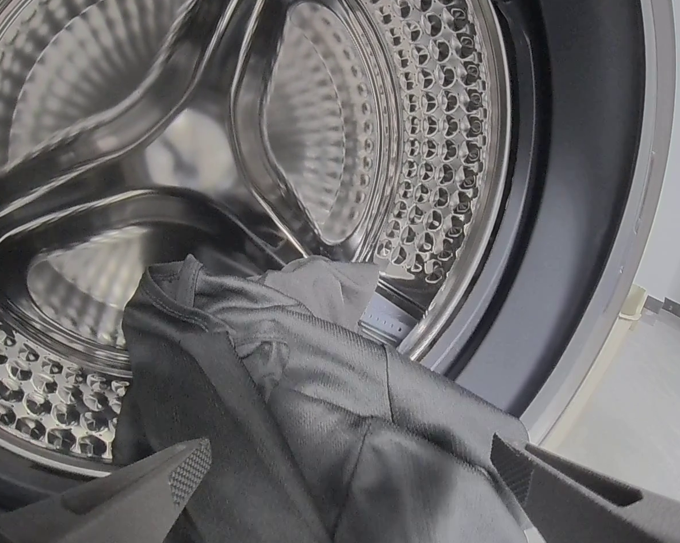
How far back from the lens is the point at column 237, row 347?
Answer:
167 mm, roughly.
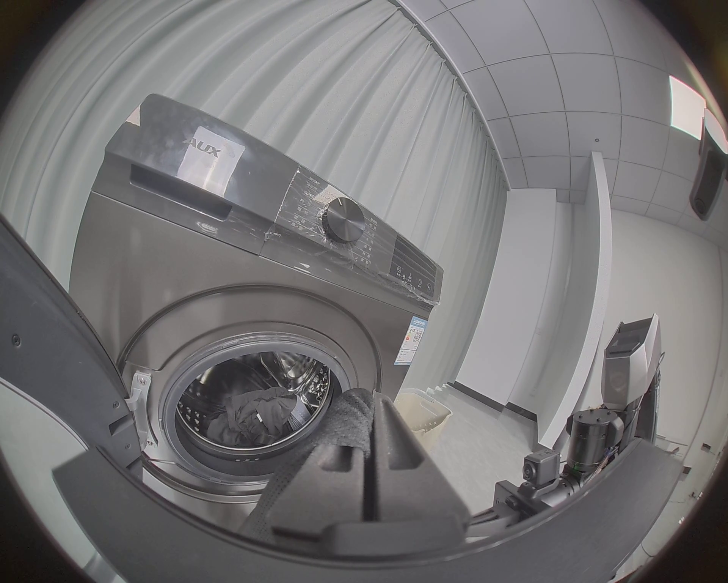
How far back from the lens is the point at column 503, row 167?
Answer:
1991 mm, roughly.
